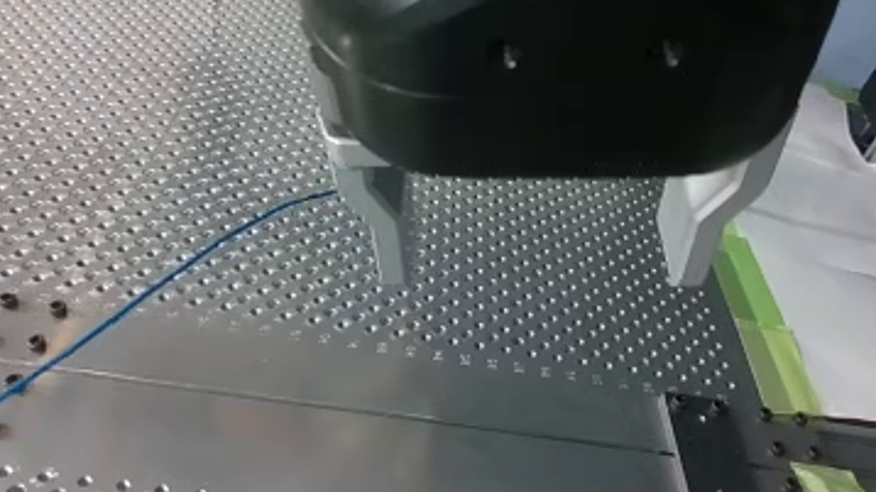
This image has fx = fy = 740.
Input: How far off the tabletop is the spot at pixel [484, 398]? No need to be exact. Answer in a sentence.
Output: Measured up from the tabletop, the spot at pixel [484, 398] is at 0 cm.
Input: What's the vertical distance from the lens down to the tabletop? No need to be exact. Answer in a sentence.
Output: The lens's height over the tabletop is 40 cm.
